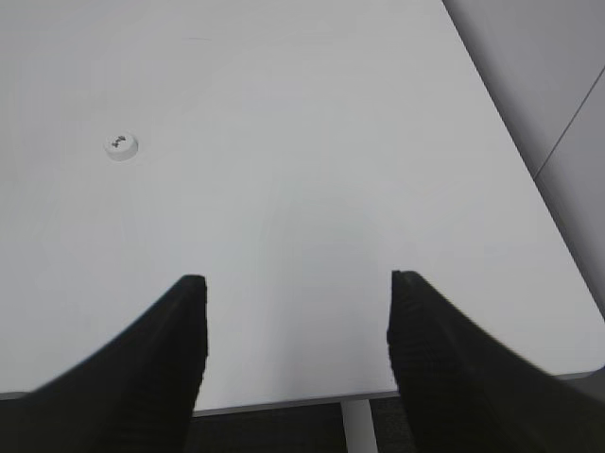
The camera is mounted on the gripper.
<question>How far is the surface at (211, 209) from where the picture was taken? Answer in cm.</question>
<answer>41.8 centimeters.</answer>
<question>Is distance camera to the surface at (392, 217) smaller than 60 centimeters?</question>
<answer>Yes.</answer>
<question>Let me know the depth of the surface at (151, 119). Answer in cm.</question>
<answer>48.4 centimeters.</answer>
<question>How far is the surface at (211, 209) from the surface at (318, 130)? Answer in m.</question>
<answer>0.141 meters.</answer>
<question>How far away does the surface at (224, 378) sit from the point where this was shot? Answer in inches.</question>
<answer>13.1 inches.</answer>
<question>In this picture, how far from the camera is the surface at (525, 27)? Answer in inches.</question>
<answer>19.2 inches.</answer>
